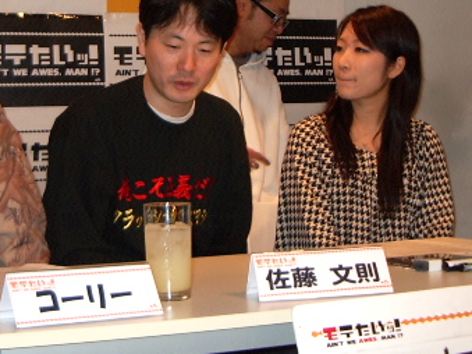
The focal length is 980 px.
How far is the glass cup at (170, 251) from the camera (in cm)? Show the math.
Edge pixels: (167, 201), (167, 301)
Physical size ≈ 15.1 cm
Size in pixels = 301 − 201 = 100 px
Distance from the camera = focal length × physical size ÷ size in pixels = 980 × 15.1 ÷ 100 = 148.0 cm
